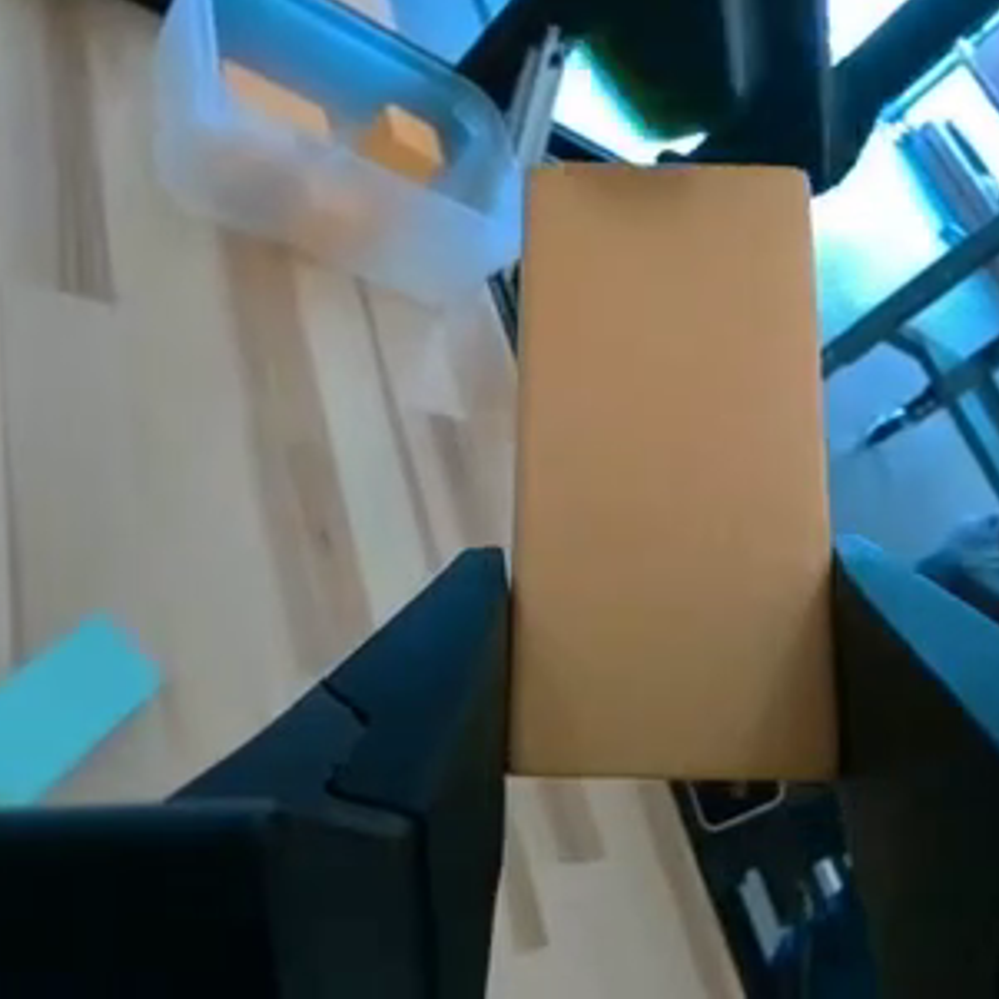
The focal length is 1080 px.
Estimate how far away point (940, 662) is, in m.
0.08
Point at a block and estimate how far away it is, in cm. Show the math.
Position in the image: (675, 529)
Opposite edges: (673, 167), (673, 778)
Size in the image = 778 - 167 = 611 px
True size ≈ 5.9 cm
Distance = focal length * true size / size in the image = 1080 * 5.9 / 611 = 10.4 cm
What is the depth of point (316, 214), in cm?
49.6
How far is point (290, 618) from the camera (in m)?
0.38
